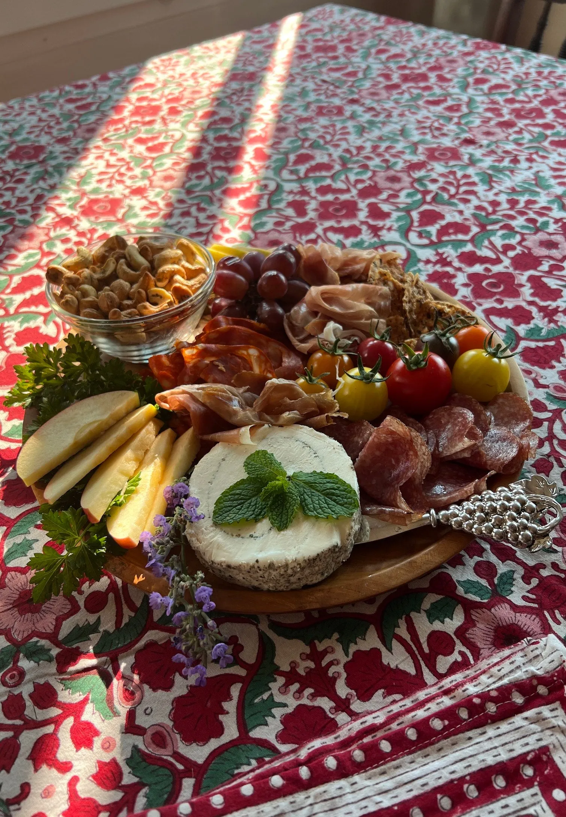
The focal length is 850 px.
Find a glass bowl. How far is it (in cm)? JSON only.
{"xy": [143, 327], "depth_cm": 65.4}
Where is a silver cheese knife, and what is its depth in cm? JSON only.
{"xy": [492, 516], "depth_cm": 51.9}
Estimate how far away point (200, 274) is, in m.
0.705
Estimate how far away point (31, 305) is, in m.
0.817
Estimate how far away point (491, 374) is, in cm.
60.0
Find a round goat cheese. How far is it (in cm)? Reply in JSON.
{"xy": [260, 538], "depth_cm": 49.8}
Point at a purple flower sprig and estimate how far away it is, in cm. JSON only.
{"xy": [184, 587], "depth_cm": 47.6}
